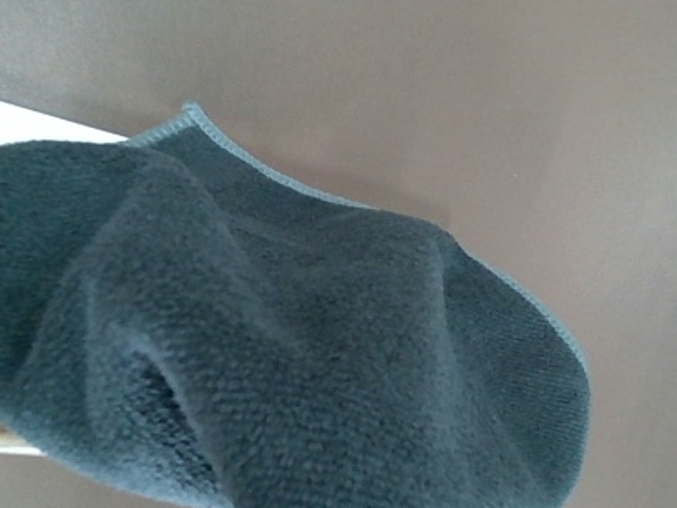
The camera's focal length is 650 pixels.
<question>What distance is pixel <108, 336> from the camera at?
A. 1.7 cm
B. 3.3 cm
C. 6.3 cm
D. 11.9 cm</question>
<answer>D</answer>
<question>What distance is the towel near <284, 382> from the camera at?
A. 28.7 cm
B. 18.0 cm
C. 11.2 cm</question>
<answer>C</answer>
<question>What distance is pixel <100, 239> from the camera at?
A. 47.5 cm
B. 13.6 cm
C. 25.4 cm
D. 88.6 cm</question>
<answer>B</answer>
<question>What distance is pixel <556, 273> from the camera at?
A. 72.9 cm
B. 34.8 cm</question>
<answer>B</answer>
